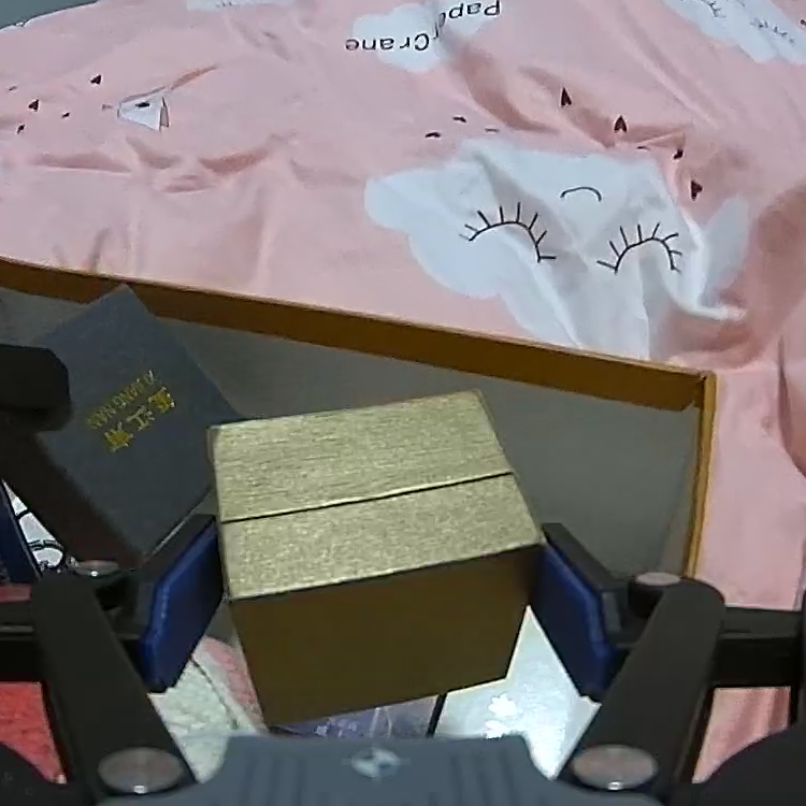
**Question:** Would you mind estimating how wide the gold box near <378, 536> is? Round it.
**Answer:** Approximately 5 cm

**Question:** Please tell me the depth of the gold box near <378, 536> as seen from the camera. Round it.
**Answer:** Approximately 13 cm

